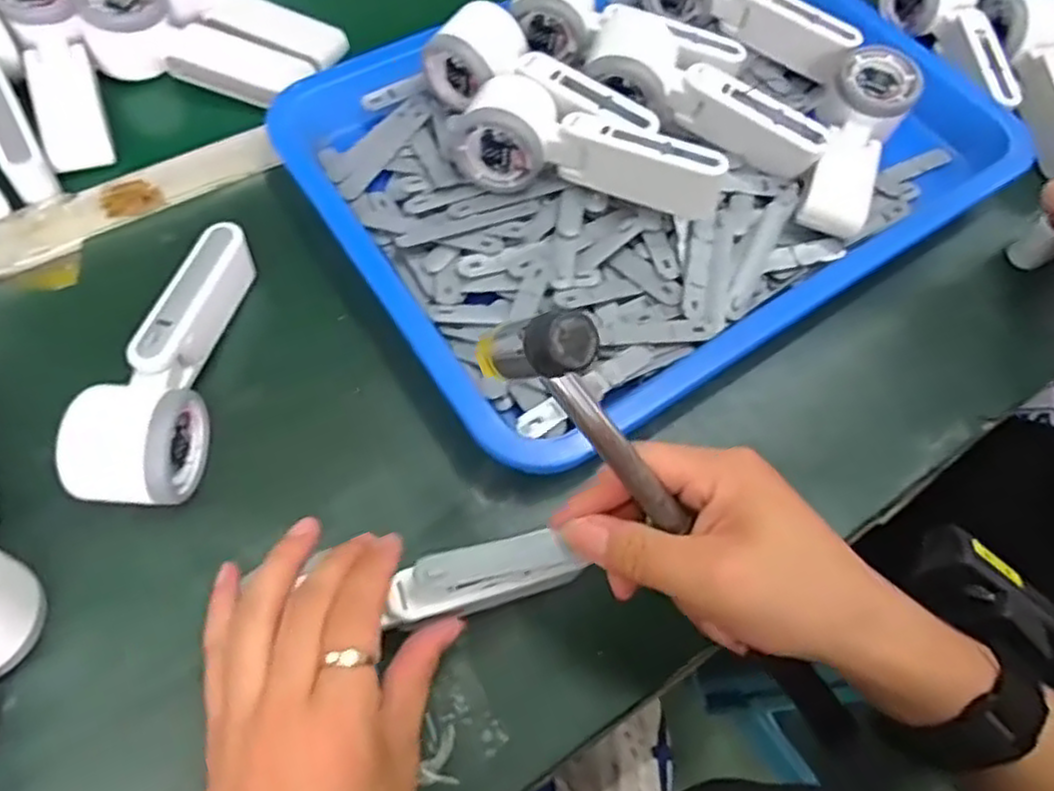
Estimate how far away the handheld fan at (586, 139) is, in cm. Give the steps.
Edges: (456, 114), (712, 214)
Actual size ≈ 17.3 cm
Size in pixels = √((712 - 456)² + (214 - 114)²) = 275 px
Focal length ≈ 720 px
Depth = focal length · actual size / size in pixels = 720 · 17.3 / 275 = 45.3 cm
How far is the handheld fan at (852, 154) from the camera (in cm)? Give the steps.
Edges: (890, 46), (812, 230)
Actual size ≈ 13.7 cm
Size in pixels = √((890 - 812)² + (230 - 46)²) = 200 px
Depth = focal length · actual size / size in pixels = 720 · 13.7 / 200 = 49.3 cm
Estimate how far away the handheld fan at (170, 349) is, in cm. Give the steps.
Edges: (219, 222), (143, 506)
Actual size ≈ 16.0 cm
Size in pixels = √((219 - 143)² + (506 - 222)²) = 294 px
Depth = focal length · actual size / size in pixels = 720 · 16.0 / 294 = 39.2 cm
